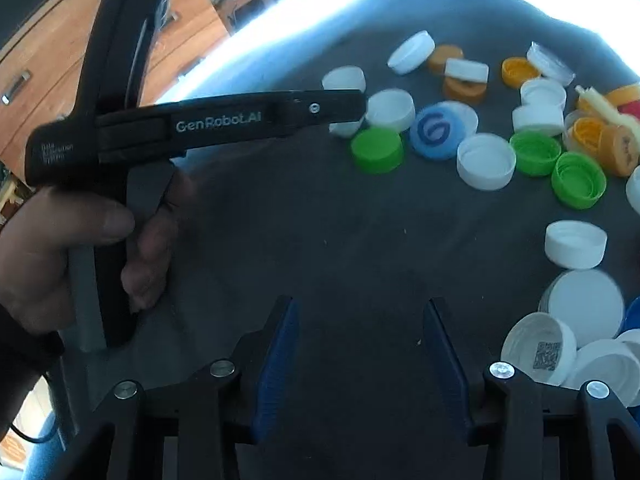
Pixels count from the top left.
Prompt: So in this shot, is the QR code near [540, 348] right or left of the green cap near [376, 148]?
Response: Right.

Prompt: The green cap near [376, 148] narrower than 10 millimeters? True or false?
Response: False.

Prompt: What is the depth of the QR code near [540, 348] relative to the green cap near [376, 148], as seen from the camera: closer or farther?
Response: Closer.

Prompt: Which direction on screen, down or up, brings the QR code near [540, 348] to the green cap near [376, 148]?
Response: Up.

